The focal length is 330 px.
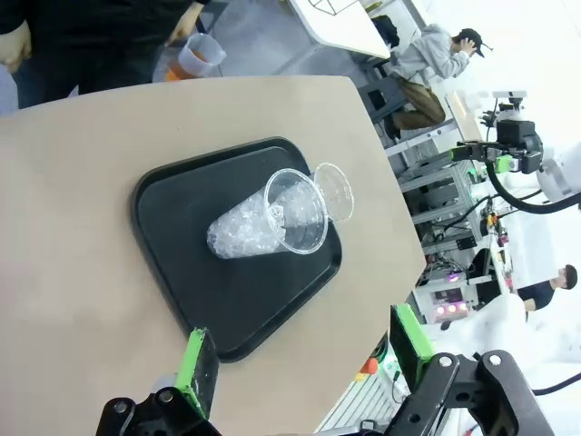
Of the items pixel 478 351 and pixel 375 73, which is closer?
pixel 478 351

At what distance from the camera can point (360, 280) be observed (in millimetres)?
664

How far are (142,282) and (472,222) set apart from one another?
230.6 cm

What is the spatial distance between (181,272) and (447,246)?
2.389m

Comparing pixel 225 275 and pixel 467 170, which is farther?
pixel 467 170

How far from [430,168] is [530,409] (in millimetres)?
2787

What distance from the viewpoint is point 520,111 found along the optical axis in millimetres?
439

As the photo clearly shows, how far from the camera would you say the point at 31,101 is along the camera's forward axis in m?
0.556

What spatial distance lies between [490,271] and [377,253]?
220.3 centimetres

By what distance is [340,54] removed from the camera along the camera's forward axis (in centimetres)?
283.7

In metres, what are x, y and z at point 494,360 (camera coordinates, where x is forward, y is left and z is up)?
(0.081, -0.062, -0.042)

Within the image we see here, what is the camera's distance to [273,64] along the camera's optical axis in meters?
2.070

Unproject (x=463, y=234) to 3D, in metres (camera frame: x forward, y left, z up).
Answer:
(2.346, -1.355, -0.089)

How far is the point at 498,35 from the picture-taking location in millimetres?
2544

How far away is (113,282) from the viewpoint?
329 millimetres

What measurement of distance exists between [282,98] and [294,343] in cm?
45.7

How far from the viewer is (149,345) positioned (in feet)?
1.109

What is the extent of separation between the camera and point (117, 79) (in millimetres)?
565

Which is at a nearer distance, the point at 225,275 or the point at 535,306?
the point at 225,275

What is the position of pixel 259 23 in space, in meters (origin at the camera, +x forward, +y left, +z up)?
(2.112, 0.236, 1.478)

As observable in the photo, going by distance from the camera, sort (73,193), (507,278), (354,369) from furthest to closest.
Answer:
(507,278), (354,369), (73,193)

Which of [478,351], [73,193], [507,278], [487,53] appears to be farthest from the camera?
[487,53]

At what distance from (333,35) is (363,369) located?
35.04 inches
